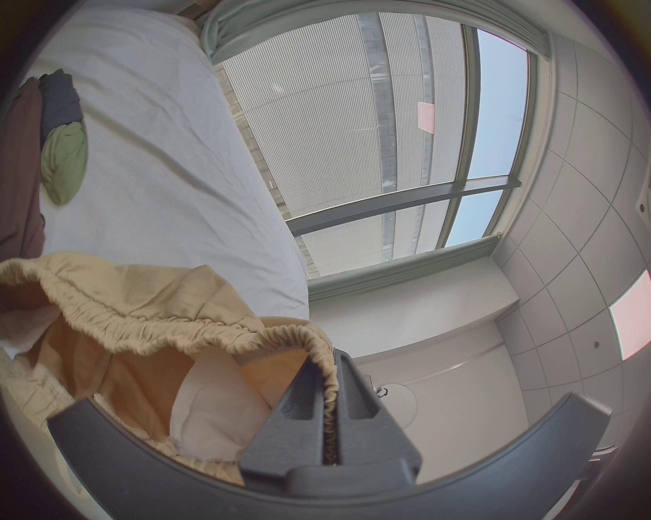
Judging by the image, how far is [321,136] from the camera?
3.311 feet

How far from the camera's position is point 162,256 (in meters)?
0.30

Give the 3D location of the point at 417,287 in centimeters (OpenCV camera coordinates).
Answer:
(117.2, 34.5, 205.2)

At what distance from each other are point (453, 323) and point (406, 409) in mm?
1306

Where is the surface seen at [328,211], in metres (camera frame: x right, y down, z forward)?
(0.031, -0.415, 1.471)

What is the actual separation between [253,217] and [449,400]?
3.09 metres

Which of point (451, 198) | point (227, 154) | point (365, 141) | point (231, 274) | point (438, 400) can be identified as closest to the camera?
point (231, 274)

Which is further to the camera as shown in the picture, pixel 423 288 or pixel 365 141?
pixel 423 288

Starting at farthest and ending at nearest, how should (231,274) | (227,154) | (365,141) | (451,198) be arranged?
(451,198)
(365,141)
(227,154)
(231,274)

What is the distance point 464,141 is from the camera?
104.2 centimetres

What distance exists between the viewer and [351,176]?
126.6 centimetres

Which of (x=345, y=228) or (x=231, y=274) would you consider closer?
(x=231, y=274)

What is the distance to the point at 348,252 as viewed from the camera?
1.75m

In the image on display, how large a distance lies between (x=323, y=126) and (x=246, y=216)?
0.78 meters

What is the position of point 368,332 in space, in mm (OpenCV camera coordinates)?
(492, 831, 1899)

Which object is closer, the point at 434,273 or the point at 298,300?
the point at 298,300

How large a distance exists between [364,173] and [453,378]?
2.84m

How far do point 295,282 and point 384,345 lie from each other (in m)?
1.29

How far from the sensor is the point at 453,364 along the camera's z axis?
1935 mm

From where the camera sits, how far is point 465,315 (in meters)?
1.72

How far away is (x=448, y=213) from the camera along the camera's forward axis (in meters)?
1.62

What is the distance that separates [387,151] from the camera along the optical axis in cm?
113.5

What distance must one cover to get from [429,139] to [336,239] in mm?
1138
